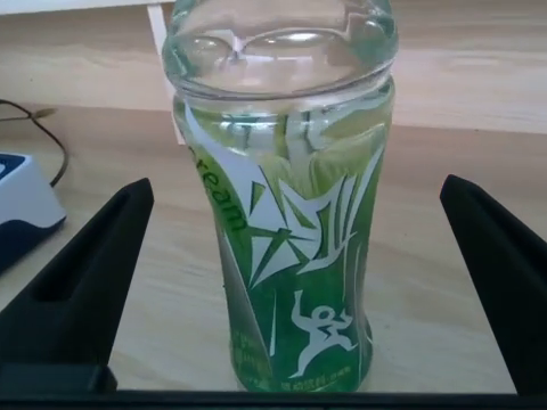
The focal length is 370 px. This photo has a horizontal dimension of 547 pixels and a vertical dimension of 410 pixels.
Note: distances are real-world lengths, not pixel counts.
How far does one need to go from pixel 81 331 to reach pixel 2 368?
1.5 centimetres

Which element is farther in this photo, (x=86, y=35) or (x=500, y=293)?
(x=86, y=35)

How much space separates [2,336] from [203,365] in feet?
0.620

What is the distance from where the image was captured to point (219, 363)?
238 millimetres

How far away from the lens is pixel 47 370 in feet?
0.199

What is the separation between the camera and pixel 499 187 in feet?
1.143

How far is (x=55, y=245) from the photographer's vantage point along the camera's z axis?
1.133 feet

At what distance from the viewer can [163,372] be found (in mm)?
237

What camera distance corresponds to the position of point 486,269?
9.9 centimetres

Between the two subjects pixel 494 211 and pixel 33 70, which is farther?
pixel 33 70

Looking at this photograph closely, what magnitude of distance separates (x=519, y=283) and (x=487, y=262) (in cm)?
1.4

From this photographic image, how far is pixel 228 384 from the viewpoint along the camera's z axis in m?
0.225

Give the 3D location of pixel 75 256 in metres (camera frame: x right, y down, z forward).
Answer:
(-0.046, 0.012, 0.087)

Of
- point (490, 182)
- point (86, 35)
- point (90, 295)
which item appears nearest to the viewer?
point (90, 295)

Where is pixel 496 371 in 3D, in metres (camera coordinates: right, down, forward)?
(0.129, 0.097, 0.214)

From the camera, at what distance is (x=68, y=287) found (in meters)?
0.082
